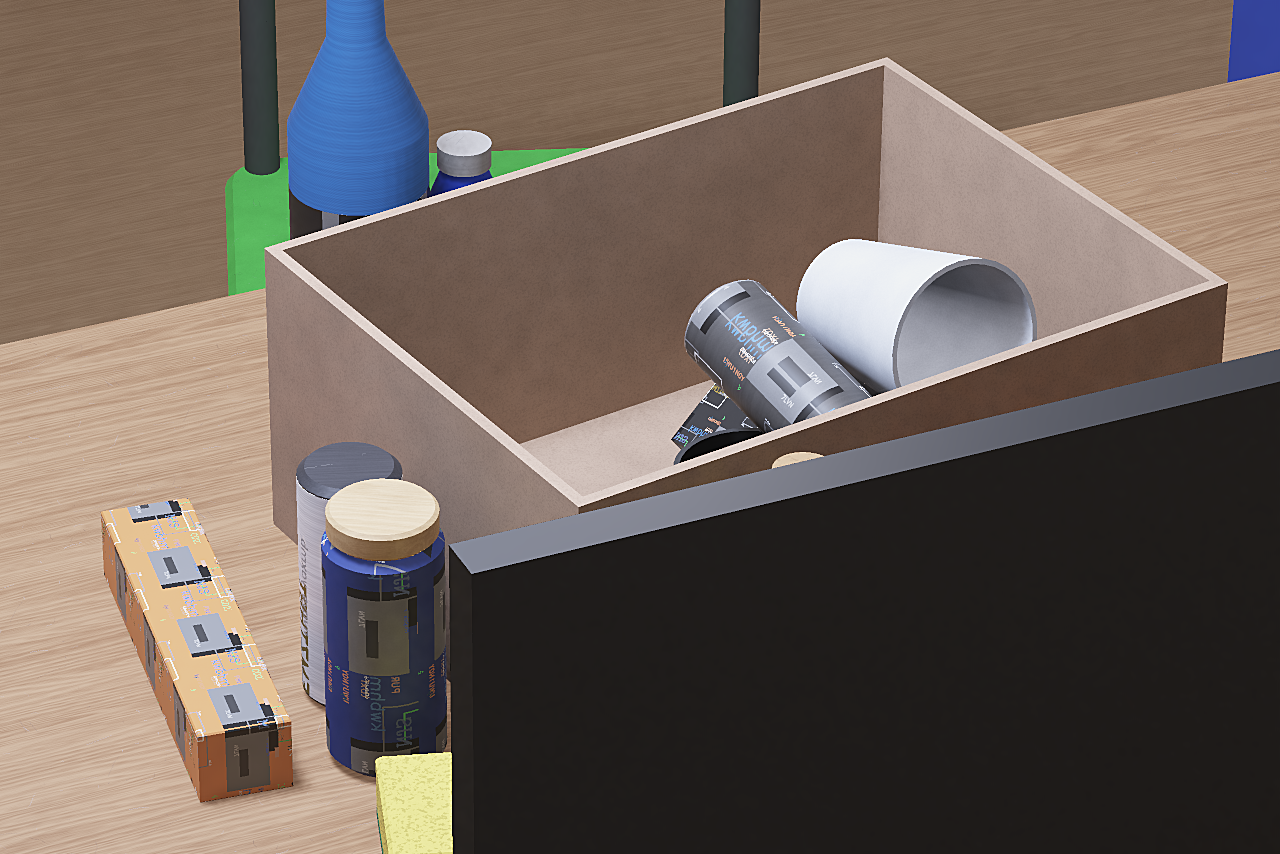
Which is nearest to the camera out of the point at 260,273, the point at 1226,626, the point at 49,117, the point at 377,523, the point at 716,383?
the point at 1226,626

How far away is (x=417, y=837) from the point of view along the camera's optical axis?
250.3 cm

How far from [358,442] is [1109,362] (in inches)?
15.23

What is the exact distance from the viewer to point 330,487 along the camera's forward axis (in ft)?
8.486

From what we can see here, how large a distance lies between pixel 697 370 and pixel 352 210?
24.5 centimetres

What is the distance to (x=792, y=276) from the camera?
2.934m

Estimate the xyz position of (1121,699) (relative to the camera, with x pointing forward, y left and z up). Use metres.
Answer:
(1.921, -0.177, -0.100)

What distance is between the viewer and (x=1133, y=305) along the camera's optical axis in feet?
9.063

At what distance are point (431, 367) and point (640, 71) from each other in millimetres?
2491

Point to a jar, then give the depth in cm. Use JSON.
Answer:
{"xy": [384, 623], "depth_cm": 255.1}

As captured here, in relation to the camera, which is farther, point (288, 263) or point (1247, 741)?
point (288, 263)

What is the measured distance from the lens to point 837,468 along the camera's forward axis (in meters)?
1.825

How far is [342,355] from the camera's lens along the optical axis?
8.780 ft

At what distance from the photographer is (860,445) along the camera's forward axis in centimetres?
259.6

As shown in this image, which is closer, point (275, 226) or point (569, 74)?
point (275, 226)

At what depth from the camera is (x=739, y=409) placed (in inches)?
110.55

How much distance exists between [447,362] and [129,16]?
103.11 inches

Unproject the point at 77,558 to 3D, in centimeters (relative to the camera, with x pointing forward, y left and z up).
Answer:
(277.6, 29.9, -7.0)
